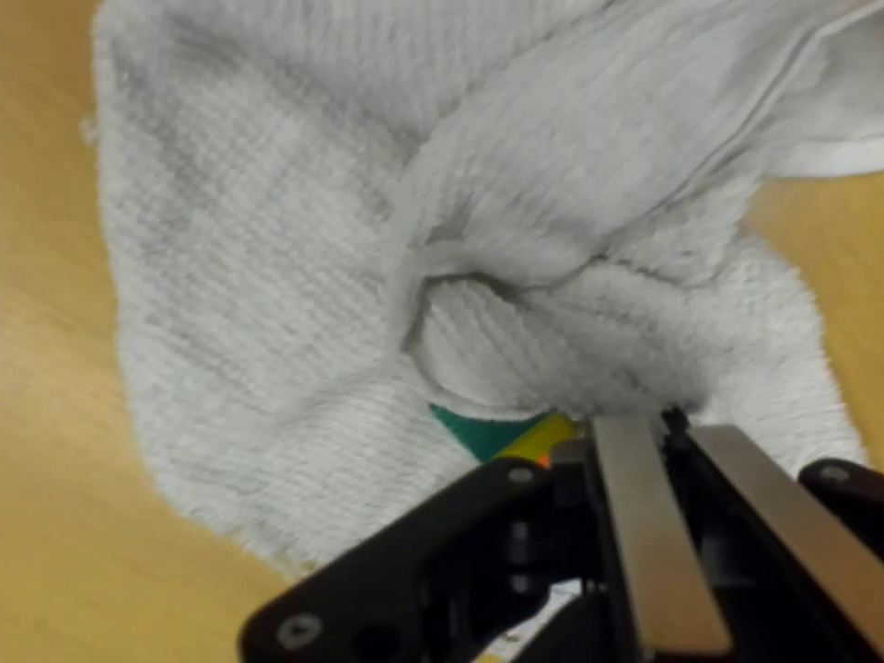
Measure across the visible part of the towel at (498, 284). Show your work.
Actual span ≈ 22.7 cm
Endpoints: (115, 284), (803, 284)
Span in pixels = 803 − 115 = 688 px
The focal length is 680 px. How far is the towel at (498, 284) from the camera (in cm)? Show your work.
Depth = focal length × actual span / span in pixels = 680 × 22.7 / 688 = 22.4 cm
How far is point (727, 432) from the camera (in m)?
0.143
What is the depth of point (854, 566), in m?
0.090
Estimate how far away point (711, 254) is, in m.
0.221
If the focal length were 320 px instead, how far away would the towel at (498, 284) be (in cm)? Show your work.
Depth = focal length × actual span / span in pixels = 320 × 22.7 / 688 = 10.6 cm
